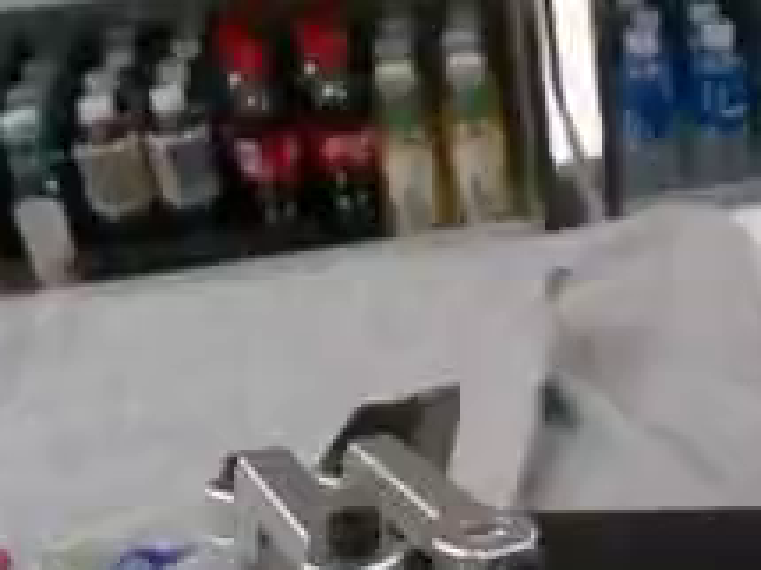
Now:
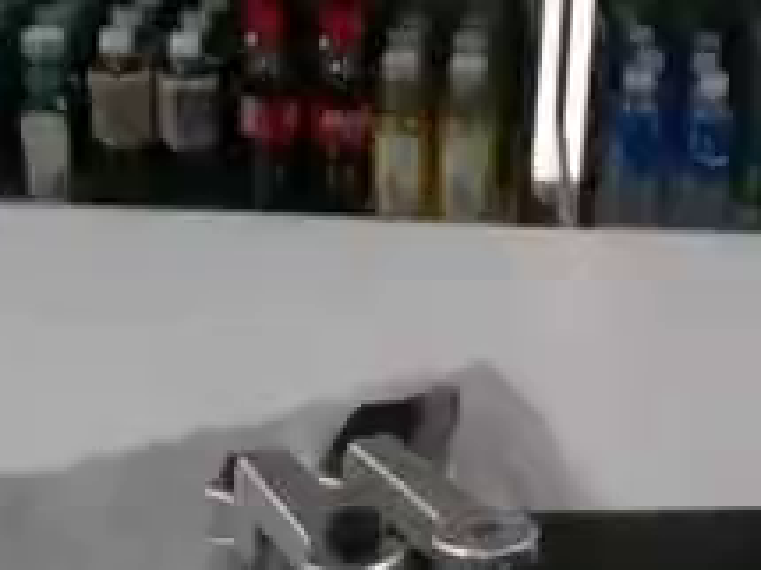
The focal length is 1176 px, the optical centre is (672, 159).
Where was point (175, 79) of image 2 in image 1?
[164, 136]
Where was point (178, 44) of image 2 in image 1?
[160, 99]
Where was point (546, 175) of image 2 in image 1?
[564, 156]
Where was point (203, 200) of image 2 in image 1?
[217, 253]
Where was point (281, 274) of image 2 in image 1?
[371, 336]
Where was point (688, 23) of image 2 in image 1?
out of view
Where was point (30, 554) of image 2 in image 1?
out of view
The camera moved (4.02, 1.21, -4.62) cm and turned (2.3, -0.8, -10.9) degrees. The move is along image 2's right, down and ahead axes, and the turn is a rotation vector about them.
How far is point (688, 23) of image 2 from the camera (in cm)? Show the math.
Same point in image 1: out of view, so can't triangulate
Depth by eye ≈ 142.5 cm
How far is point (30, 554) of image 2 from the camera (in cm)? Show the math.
Same point in image 1: out of view, so can't triangulate
Depth by eye ≈ 30.2 cm
